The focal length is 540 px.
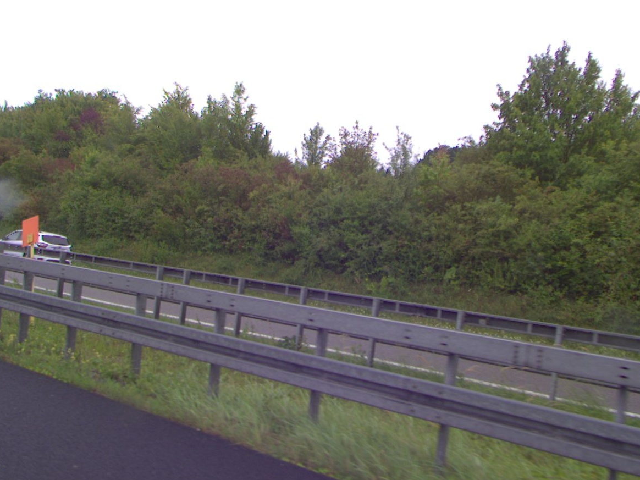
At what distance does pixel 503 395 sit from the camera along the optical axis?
719 centimetres

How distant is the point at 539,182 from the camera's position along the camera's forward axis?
2212 centimetres

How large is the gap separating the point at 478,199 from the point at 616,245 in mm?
6937

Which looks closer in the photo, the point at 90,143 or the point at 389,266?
the point at 389,266

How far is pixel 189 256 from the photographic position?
29079 mm

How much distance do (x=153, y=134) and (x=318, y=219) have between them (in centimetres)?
1449

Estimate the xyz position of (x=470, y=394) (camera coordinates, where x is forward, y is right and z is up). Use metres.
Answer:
(7.15, 2.02, -1.99)

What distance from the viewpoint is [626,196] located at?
20.1 m

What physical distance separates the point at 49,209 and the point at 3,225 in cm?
493

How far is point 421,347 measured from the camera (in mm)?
4567

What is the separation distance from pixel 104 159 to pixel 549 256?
2694 cm

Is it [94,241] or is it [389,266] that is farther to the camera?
[94,241]

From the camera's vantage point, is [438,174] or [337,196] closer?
[438,174]

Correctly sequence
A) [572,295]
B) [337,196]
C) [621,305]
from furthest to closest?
[337,196]
[572,295]
[621,305]

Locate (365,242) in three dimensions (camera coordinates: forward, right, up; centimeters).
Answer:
(2447, 204, -13)

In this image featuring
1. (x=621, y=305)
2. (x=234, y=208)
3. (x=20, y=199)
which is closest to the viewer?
(x=621, y=305)

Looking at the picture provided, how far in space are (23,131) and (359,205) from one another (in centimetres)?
3575

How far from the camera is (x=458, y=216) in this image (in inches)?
920

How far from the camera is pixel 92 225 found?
34.2m

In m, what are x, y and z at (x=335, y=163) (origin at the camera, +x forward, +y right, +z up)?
(30.56, 0.85, 4.08)

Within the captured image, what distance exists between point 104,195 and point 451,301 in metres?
23.4

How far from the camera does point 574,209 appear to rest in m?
20.8

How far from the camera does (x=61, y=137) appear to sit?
43419 mm
